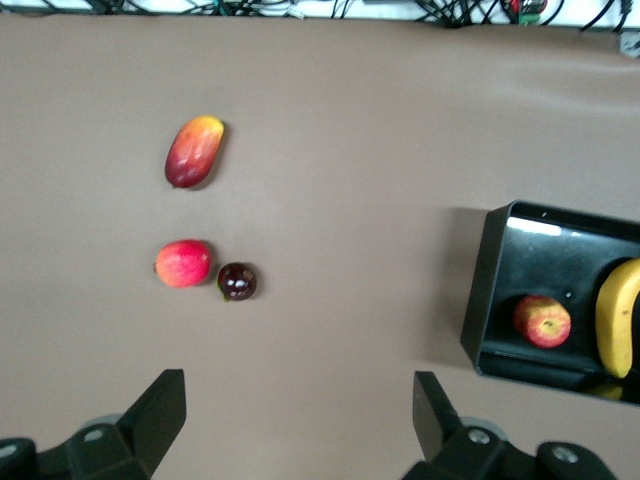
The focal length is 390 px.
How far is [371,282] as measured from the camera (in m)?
0.619

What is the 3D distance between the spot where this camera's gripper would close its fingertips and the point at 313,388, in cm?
50.1

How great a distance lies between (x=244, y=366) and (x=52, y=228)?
0.396 m

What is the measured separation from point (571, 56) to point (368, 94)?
31.1 cm

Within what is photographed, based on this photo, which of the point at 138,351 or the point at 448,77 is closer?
the point at 448,77

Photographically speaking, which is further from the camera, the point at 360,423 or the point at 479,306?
the point at 360,423

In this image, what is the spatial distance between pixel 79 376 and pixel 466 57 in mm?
820

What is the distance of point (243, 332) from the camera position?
63.5 cm

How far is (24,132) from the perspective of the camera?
2.087ft

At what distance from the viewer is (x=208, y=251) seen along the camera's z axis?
0.601m

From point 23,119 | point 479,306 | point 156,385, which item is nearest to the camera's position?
point 156,385

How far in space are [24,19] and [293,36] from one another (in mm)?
440

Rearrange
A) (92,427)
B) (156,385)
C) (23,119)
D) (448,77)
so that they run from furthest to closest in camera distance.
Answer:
(23,119) → (448,77) → (156,385) → (92,427)

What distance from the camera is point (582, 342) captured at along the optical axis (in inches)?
24.11

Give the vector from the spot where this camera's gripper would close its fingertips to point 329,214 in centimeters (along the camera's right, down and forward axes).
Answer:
(2.0, -10.9, 45.2)

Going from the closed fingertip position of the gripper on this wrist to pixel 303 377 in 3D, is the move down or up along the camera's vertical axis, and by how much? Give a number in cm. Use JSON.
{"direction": "down", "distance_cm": 15.6}

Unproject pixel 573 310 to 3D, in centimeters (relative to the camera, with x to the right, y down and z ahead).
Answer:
(39.7, 10.5, 61.0)

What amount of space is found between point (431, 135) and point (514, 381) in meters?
0.375

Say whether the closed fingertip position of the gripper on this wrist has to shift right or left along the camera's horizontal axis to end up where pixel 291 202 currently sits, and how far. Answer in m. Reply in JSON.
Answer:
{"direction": "left", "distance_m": 0.040}

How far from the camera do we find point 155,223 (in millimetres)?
633

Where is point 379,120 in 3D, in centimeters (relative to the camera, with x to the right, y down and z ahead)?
(8.8, -19.3, 60.4)

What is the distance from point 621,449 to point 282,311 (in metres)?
0.588

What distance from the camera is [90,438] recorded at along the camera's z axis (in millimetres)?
102

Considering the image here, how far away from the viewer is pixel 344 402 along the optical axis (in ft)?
2.075

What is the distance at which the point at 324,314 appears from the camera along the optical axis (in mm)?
626

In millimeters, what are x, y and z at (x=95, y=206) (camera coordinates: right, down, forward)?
(-377, -63, 637)
